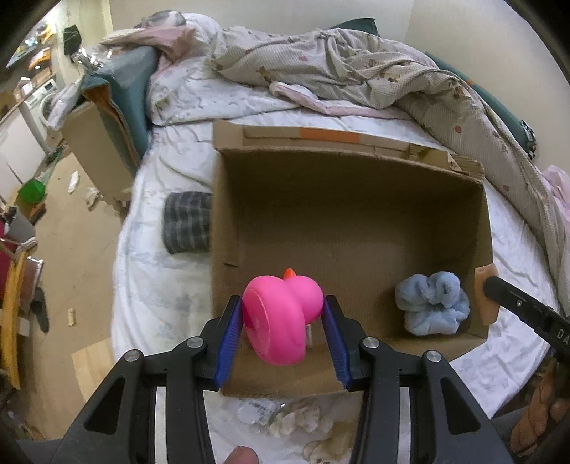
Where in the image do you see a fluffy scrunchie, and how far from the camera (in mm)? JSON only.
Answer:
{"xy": [431, 303], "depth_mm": 210}

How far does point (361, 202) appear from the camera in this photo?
0.258m

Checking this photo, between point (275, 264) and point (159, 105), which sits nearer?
point (275, 264)

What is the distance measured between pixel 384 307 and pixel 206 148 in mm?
413

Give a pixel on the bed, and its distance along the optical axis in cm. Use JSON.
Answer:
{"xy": [167, 286], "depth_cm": 24.9}

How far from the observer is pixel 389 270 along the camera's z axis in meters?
0.250

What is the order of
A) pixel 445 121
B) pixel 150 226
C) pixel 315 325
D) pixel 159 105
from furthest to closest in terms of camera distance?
pixel 445 121 > pixel 159 105 > pixel 150 226 > pixel 315 325

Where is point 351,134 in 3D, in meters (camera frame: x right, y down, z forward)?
(0.111, -0.175, 0.312)

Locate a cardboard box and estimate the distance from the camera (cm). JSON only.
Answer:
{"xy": [349, 228], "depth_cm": 25.4}

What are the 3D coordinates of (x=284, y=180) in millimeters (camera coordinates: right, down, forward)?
(2, -59, 205)

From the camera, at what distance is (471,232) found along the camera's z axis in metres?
0.192

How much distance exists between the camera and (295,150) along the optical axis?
0.151 m

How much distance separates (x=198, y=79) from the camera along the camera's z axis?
56.0 centimetres

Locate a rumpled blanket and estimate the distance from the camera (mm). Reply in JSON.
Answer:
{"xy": [356, 79], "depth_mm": 496}

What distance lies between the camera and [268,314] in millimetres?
92

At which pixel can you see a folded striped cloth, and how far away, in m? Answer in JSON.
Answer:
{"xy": [187, 221], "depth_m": 0.270}

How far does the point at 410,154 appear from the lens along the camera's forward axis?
31.6 cm

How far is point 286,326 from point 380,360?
1.66 inches

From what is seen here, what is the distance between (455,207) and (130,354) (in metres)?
0.337

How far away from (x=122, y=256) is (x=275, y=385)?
278mm

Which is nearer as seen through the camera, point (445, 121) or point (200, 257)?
point (200, 257)

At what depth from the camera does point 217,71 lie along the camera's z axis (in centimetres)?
56.1
